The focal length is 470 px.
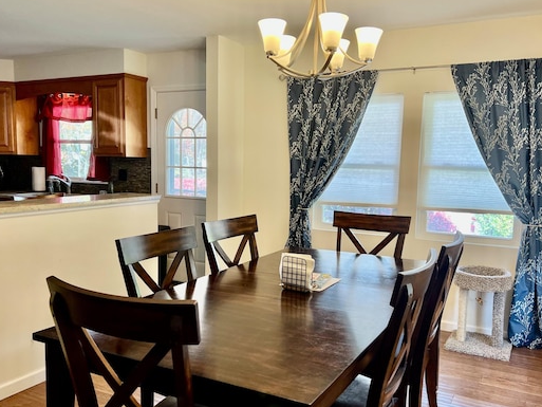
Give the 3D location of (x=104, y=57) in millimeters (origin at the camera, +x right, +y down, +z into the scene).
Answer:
(-1715, -1497, 4803)

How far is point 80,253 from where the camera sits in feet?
10.0

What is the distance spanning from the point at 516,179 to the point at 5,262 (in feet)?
11.3

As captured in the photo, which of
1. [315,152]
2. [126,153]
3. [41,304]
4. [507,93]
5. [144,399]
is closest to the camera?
[144,399]

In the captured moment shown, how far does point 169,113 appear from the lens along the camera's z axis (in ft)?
16.1

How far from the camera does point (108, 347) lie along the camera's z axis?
1.40 metres

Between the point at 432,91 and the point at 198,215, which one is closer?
the point at 432,91

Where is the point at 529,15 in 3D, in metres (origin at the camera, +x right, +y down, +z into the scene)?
(1.87, -1.36, 3.37)

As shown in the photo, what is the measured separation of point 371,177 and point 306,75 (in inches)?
72.6

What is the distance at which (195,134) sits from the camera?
4788mm

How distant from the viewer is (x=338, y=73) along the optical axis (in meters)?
2.44

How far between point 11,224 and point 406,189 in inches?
113

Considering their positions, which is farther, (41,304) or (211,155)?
(211,155)

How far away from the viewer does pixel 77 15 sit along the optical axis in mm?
3604

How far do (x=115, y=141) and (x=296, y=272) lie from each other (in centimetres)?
338

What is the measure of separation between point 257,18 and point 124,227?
1871mm

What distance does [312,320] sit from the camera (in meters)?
1.68

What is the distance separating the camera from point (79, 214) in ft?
9.88

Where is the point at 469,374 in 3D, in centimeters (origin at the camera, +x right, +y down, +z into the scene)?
(129, 112, 302)

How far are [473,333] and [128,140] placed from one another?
3.67 metres

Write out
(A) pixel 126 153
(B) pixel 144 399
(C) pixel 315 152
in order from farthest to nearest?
(A) pixel 126 153 > (C) pixel 315 152 > (B) pixel 144 399

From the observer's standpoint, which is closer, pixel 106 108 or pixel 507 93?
pixel 507 93

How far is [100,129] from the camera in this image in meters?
4.87
